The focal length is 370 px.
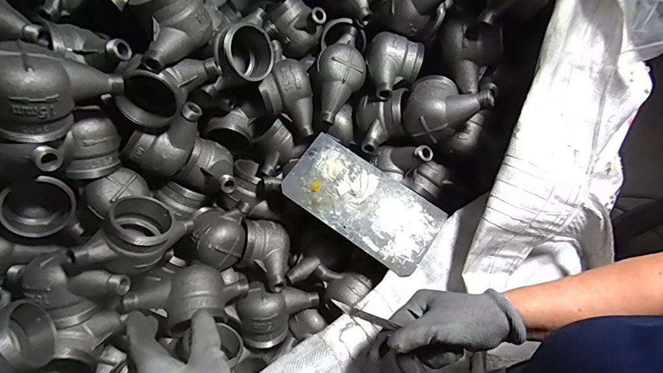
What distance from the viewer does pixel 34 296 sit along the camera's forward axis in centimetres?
45.7

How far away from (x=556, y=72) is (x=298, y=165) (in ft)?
1.22

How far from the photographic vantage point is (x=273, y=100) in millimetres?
587

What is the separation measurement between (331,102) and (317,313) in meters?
0.34

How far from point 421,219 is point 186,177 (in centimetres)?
36.9

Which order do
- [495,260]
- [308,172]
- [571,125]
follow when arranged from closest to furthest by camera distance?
[571,125] < [495,260] < [308,172]

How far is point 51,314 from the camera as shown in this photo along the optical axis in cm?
46.5

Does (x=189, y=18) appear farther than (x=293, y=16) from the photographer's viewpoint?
No

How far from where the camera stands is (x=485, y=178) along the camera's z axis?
2.184 feet

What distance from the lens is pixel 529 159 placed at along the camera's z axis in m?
0.47

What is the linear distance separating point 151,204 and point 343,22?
1.368 ft

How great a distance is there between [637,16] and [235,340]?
0.64 metres

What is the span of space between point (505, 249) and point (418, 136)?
20.4cm

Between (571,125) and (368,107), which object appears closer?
(571,125)

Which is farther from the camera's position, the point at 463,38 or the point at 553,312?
the point at 463,38

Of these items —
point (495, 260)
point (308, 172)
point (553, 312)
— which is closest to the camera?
point (553, 312)

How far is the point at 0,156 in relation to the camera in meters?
0.40

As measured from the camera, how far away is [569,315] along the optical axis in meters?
0.36

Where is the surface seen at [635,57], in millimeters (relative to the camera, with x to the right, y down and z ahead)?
(380, -161, 468)

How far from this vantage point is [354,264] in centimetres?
60.0

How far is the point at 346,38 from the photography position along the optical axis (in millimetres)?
606

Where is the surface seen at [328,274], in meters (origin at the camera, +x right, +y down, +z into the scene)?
(-0.006, 0.144, 0.611)

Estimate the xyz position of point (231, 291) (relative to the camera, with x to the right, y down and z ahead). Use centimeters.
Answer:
(-14.6, 15.3, 54.6)
